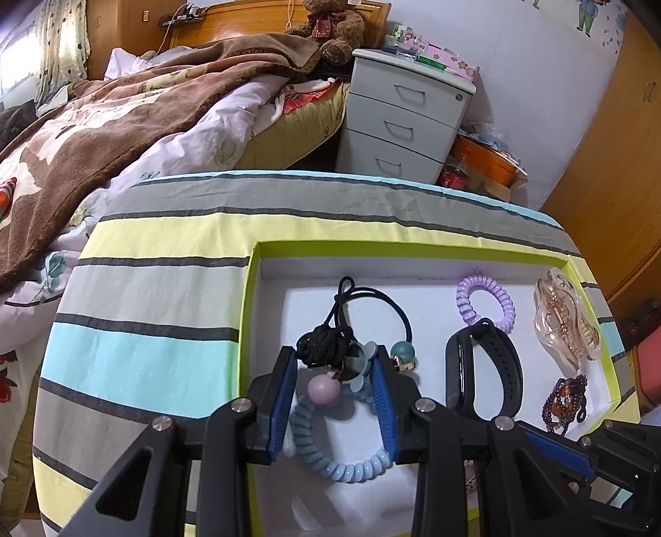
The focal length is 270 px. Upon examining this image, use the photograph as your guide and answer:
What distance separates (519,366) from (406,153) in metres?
0.876

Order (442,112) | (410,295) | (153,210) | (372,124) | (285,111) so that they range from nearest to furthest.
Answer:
(410,295), (153,210), (285,111), (442,112), (372,124)

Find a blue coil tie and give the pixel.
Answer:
[340,460]

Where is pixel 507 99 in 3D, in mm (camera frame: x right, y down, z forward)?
(793, -785, 846)

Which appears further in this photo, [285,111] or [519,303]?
[285,111]

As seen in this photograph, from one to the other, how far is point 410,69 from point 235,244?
0.814 m

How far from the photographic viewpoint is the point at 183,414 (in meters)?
0.107

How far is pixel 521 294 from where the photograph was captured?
7.44 inches

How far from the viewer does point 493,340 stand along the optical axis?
141 mm

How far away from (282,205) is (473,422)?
0.634ft

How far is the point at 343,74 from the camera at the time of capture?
0.786 m

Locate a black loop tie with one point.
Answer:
(379,320)

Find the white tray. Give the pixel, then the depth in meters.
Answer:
(265, 280), 0.159 meters

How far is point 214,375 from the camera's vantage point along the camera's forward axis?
0.403 feet

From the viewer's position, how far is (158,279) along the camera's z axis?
15.3 cm

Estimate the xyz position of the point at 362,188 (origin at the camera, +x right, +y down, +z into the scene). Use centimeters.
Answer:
(2.9, -7.3, 23.8)

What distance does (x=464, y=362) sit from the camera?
0.413ft

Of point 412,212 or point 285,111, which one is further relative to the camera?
point 285,111

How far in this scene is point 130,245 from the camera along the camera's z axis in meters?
0.166

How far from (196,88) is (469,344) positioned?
823 mm
